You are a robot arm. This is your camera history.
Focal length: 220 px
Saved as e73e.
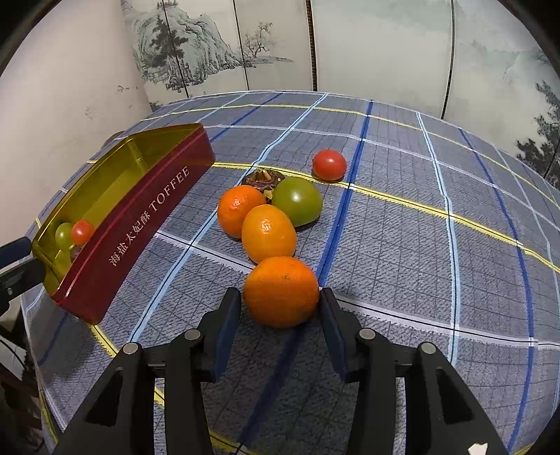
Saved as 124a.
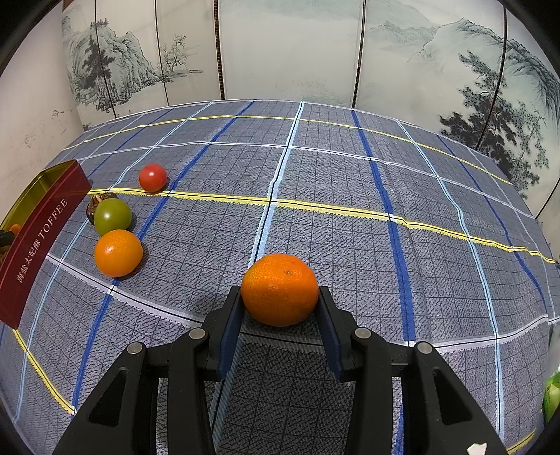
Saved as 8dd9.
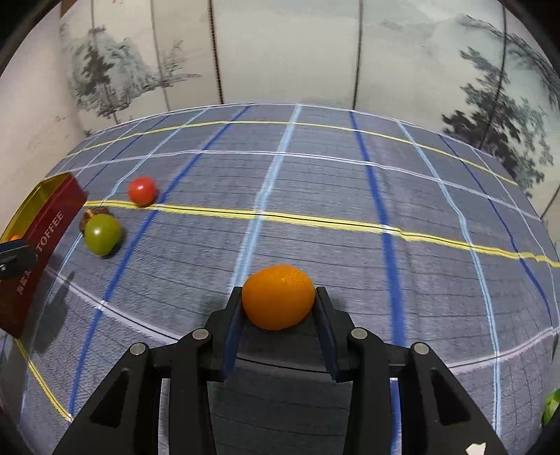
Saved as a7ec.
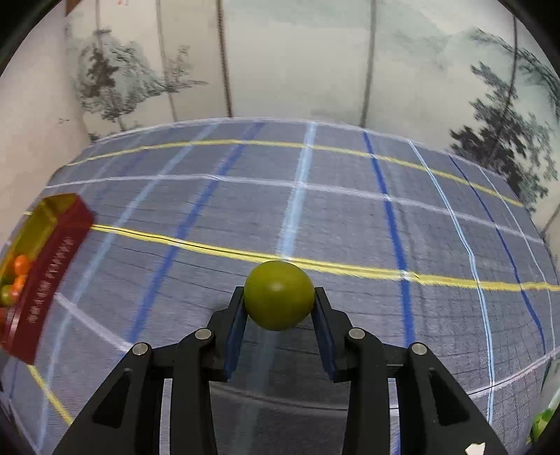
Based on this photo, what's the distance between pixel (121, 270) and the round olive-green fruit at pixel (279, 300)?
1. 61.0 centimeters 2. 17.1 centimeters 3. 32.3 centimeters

2

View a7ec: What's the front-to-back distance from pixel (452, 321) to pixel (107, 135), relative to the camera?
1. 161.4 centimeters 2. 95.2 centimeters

2

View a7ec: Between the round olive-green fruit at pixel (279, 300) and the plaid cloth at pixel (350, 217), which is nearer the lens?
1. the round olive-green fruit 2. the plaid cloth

1

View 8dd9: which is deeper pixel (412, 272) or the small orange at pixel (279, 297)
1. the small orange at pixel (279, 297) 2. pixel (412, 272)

2

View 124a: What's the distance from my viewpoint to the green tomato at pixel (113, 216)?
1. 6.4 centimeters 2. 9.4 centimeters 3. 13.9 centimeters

3

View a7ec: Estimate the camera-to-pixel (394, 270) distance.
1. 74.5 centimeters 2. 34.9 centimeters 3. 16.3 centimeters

3

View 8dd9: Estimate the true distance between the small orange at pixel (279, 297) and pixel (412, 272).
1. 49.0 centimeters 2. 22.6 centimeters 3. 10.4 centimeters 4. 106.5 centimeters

3

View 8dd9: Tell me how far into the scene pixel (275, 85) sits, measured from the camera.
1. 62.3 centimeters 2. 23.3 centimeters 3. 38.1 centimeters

1

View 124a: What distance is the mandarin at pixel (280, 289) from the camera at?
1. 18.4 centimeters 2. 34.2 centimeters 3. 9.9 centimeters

3

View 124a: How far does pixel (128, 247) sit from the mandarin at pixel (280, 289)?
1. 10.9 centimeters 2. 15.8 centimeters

1

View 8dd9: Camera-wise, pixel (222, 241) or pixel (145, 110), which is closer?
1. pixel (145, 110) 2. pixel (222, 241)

2

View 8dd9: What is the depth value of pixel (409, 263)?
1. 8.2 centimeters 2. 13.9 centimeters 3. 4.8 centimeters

2

